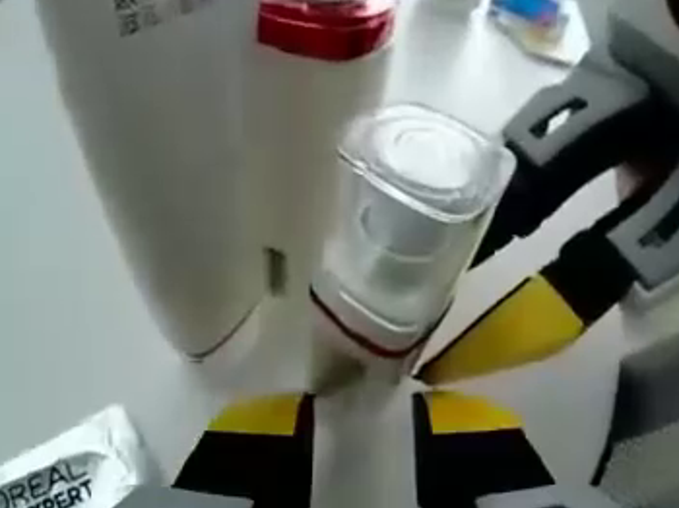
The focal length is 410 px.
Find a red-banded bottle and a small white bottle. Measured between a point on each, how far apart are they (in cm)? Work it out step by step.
Red-banded bottle: pixel (319, 51), depth: about 9.4 cm
Small white bottle: pixel (402, 229), depth: about 7.8 cm
Difference in the image plane: about 4.6 cm
Depth difference = 9.4 - 7.8 = 1.6 cm
Total distance = sqrt(difference in the image plane^2 + depth difference^2) = sqrt(4.6^2 + 1.6^2) = 4.9 cm
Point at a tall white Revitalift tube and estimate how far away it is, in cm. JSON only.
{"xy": [154, 70], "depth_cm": 6.3}
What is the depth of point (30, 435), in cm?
11.2
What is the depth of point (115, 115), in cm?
6.1
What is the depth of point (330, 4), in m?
0.093
